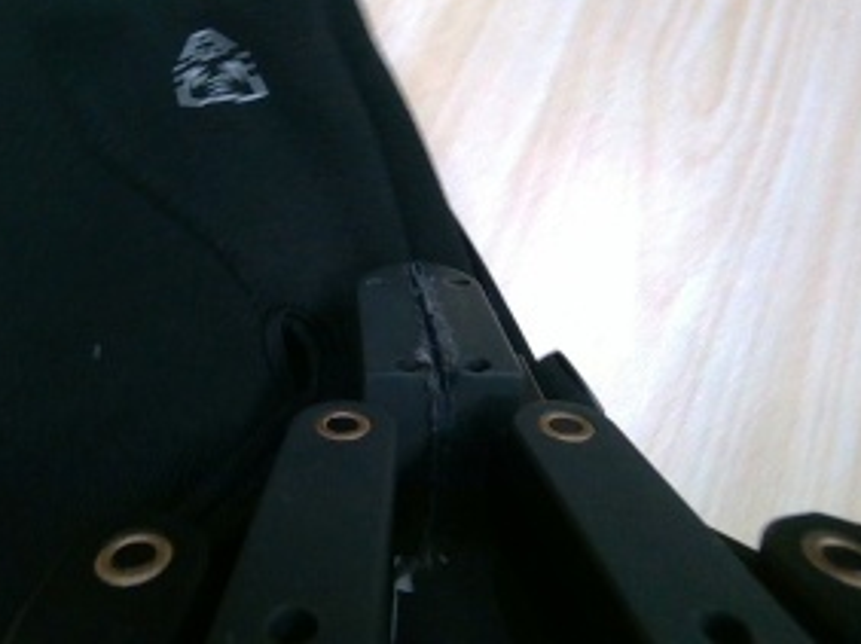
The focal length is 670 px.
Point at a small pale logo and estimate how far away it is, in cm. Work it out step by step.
Position in the image: (218, 68)
Endpoints: (172, 69), (254, 63)
Size in the image = sqrt((254 - 172)^2 + (69 - 63)^2) = 82 px
Real size ≈ 1.5 cm
Distance = focal length * real size / size in the image = 670 * 1.5 / 82 = 12.3 cm
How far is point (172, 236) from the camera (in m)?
0.103
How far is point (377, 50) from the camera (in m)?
0.141
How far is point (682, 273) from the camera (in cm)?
14.3
